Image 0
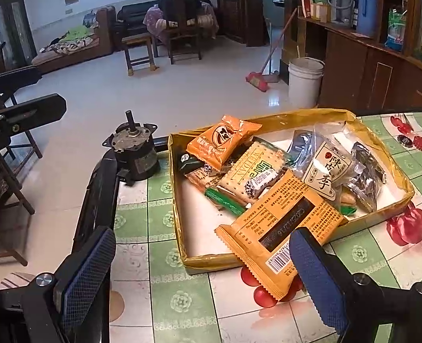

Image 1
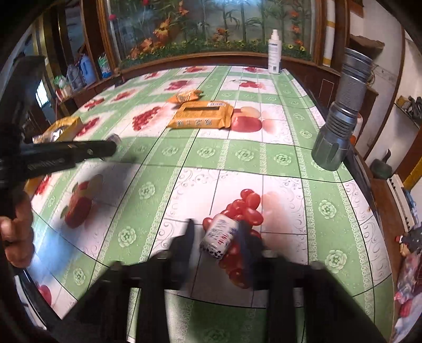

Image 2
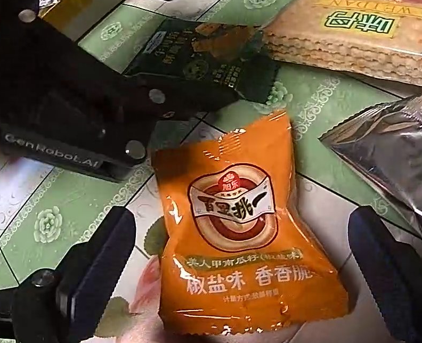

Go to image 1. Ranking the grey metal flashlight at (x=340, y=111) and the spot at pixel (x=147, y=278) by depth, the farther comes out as the grey metal flashlight at (x=340, y=111).
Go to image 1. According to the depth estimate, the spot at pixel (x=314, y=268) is 7 cm from the camera.
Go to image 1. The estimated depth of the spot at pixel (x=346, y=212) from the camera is 13 cm.
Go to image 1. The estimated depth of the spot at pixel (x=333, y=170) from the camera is 17 cm.
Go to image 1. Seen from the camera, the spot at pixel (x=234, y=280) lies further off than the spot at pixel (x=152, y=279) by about 5 cm.
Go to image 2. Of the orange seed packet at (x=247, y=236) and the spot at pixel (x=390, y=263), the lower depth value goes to the spot at pixel (x=390, y=263).
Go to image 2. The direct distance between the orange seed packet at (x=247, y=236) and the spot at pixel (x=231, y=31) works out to 12 cm.
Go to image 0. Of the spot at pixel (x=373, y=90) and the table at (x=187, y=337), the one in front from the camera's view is the table at (x=187, y=337).
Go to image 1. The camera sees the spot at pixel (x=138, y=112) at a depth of 31 cm.
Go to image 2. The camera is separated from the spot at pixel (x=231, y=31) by 18 cm.
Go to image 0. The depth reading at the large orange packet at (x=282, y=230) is 19 cm.
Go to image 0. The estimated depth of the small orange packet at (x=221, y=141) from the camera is 30 cm.
